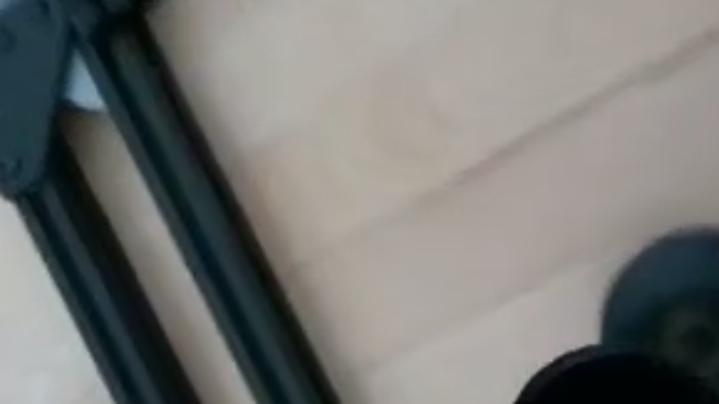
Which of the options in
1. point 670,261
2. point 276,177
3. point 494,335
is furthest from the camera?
point 276,177

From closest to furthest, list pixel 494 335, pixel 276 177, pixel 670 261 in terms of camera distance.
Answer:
pixel 670 261
pixel 494 335
pixel 276 177

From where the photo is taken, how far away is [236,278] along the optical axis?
0.29 metres

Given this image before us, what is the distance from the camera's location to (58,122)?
32.3cm

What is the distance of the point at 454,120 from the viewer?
0.908 feet

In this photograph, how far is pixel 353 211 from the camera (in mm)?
292

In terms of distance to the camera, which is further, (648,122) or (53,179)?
(53,179)

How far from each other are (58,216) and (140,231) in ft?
0.10

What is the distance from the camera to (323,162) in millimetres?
296

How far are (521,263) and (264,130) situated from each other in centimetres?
10.6

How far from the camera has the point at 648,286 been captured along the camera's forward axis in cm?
24.1

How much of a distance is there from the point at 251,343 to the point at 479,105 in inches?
4.56

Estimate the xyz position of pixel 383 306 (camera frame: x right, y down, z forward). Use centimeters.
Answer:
(0.9, 3.7, 28.8)

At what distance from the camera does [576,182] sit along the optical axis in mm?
260

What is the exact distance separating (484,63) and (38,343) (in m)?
0.20

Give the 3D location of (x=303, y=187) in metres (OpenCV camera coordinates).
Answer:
(-0.019, -0.005, 0.299)

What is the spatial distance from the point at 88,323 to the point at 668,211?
21.2 cm

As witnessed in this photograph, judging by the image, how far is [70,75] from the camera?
31.5 cm

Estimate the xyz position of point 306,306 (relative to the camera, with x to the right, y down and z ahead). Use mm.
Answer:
(-19, 39, 300)

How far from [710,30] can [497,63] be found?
2.71 inches

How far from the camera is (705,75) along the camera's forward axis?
0.24 metres

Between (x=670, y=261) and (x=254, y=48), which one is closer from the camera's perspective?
(x=670, y=261)

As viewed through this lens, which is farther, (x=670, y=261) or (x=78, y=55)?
(x=78, y=55)
